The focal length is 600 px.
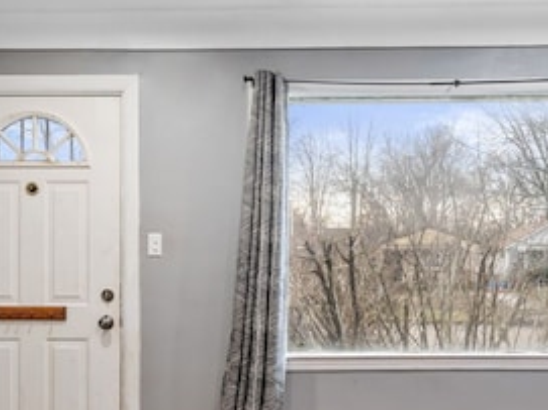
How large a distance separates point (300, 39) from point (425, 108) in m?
0.74

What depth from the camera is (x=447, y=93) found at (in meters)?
3.09

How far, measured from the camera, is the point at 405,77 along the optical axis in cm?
311

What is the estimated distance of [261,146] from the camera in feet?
10.0

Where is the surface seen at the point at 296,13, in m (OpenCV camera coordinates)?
(0.13, -0.97, 3.12)

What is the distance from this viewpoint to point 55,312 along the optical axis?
3.20 metres

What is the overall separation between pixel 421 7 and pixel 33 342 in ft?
8.63

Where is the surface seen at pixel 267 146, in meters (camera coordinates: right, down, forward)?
(-0.02, -0.29, 3.05)

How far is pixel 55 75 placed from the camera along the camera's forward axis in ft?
10.8

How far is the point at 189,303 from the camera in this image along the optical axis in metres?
3.14

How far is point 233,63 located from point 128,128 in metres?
0.64

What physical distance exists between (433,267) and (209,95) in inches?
58.5

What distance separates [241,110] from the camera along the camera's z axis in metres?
3.19

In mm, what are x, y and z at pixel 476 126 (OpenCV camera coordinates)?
(1079, -414, 3101)

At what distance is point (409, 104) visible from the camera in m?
3.15

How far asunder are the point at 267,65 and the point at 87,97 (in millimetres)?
952

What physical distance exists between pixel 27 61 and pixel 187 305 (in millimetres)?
1515

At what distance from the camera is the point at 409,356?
9.86 feet
